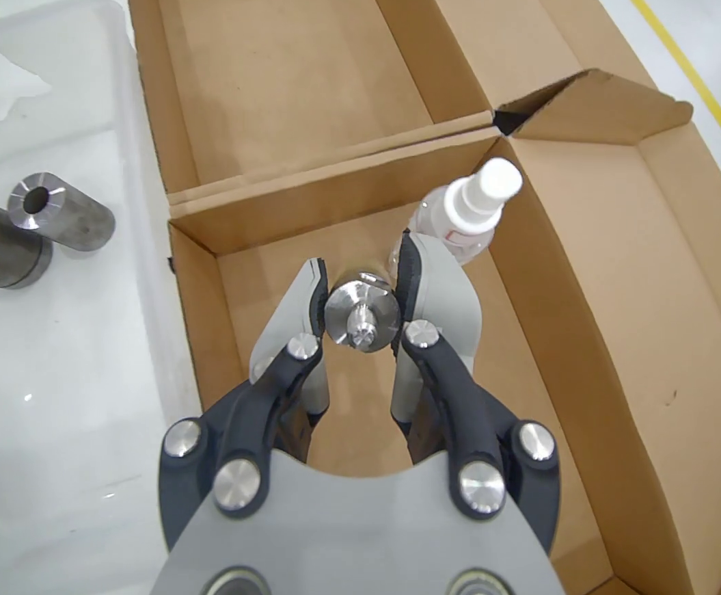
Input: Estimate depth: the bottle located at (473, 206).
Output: 124 mm
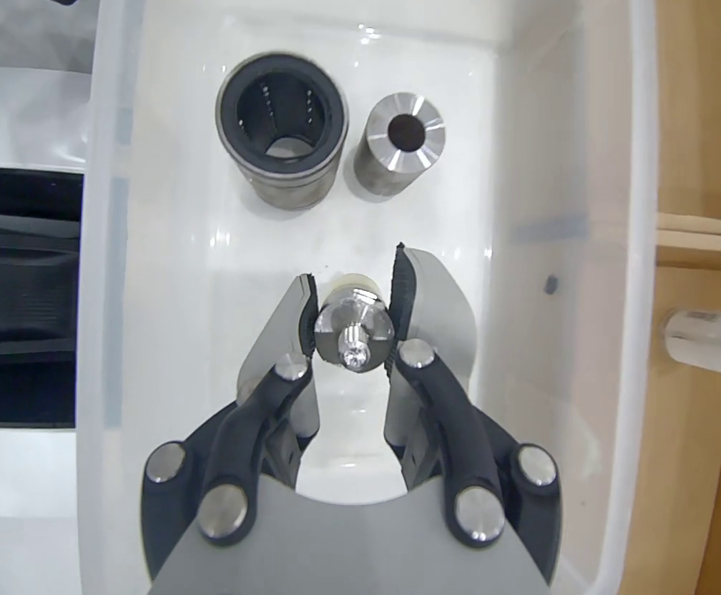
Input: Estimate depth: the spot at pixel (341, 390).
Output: 215 mm
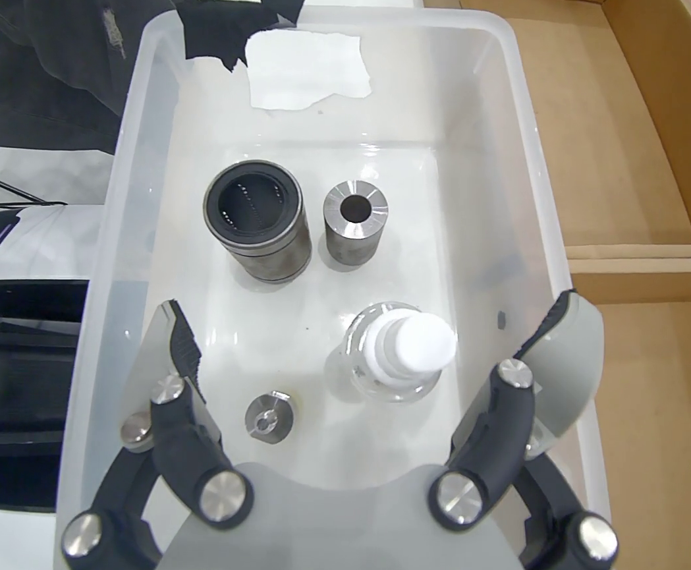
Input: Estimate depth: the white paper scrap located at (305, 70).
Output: 188 mm
